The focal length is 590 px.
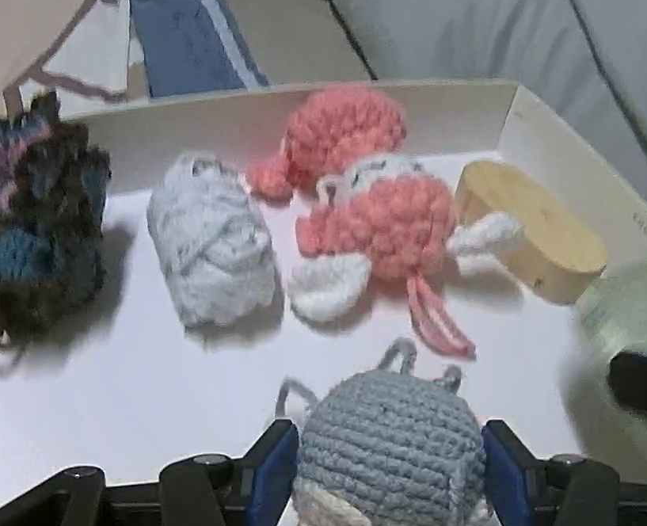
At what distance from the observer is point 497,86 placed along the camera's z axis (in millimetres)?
328

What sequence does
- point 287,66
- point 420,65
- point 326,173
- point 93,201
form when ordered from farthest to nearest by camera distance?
1. point 287,66
2. point 420,65
3. point 326,173
4. point 93,201

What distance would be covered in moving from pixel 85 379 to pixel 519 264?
0.200 meters

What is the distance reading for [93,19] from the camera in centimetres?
39.2

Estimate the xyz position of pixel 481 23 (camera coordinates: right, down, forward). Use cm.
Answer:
(10.2, -16.2, 36.3)

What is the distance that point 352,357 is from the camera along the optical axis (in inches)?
9.19

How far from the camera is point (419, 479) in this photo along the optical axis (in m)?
0.117

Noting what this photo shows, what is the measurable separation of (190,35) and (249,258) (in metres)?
0.266

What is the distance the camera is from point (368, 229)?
0.767 ft

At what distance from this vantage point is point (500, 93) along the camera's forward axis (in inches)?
13.03

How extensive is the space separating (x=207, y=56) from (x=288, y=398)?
10.79 inches

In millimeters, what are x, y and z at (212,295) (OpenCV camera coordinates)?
(-41, 12, 216)

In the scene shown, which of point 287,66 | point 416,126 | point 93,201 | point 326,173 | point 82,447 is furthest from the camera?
point 287,66

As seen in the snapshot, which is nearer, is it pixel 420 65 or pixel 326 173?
pixel 326 173

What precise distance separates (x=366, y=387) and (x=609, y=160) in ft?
0.752

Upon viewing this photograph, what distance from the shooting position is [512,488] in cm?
10.3

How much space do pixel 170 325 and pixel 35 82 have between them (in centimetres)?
21.7

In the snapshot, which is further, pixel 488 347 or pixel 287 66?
pixel 287 66

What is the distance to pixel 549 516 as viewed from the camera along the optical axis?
0.092 metres

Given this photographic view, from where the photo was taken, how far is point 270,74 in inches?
16.70

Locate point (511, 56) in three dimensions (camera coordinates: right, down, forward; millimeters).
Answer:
(116, -133, 347)

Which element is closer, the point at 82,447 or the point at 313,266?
the point at 82,447

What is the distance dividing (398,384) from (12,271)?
0.474ft
